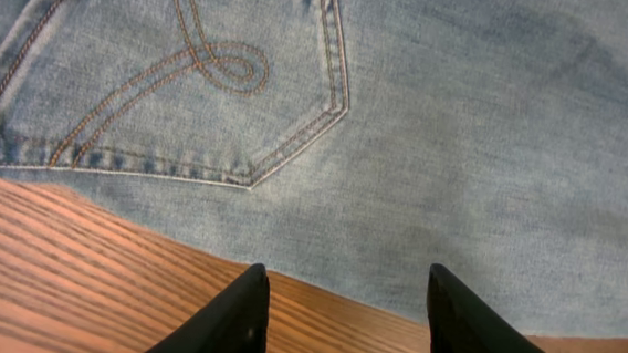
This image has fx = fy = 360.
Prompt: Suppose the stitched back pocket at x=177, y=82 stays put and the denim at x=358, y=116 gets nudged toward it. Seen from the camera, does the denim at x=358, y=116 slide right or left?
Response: left

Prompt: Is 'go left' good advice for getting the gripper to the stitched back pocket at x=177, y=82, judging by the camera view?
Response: yes

